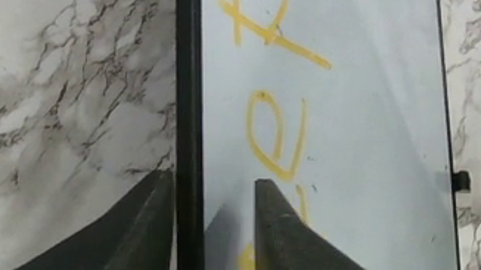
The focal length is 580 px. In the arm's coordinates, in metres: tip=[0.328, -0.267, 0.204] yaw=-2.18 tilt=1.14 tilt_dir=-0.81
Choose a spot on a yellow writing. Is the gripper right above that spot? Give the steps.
Yellow writing: pixel (269, 33)
Spot straight below the gripper: (207, 193)
Offset right in the image: about 0.029 m
Offset up in the image: about 0.055 m
Image right, in the arm's axes = (cos(yaw), sin(yaw)) = (cos(-2.18), sin(-2.18)) = (-0.572, -0.820)
Image up, in the arm's axes = (-sin(yaw), cos(yaw)) = (0.820, -0.572)
Move = offset right * image right + offset up * image up = 0.029 * (-0.572, -0.820) + 0.055 * (0.820, -0.572) = (0.029, -0.055) m
Goal = tip + move = (0.328, -0.267) + (0.029, -0.055) = (0.357, -0.322) m
Length of the move = sqrt(0.029^2 + (-0.055)^2) = 0.062 m
Lined up (within 0.02 m)? 0.062 >= 0.02, so no
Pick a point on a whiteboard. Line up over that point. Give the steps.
Whiteboard: pixel (325, 75)
Spot straight below the gripper: (207, 193)
Offset right in the image: about 0.065 m
Offset up in the image: about 0.052 m
Image right, in the arm's axes = (cos(yaw), sin(yaw)) = (cos(-2.18), sin(-2.18)) = (-0.572, -0.820)
Image up, in the arm's axes = (-sin(yaw), cos(yaw)) = (0.820, -0.572)
Move = offset right * image right + offset up * image up = 0.065 * (-0.572, -0.820) + 0.052 * (0.820, -0.572) = (0.005, -0.083) m
Goal = tip + move = (0.328, -0.267) + (0.005, -0.083) = (0.333, -0.350) m
Length of the move = sqrt(0.005^2 + (-0.083)^2) = 0.083 m
Already lined up (within 0.02 m)? 0.083 >= 0.02, so no
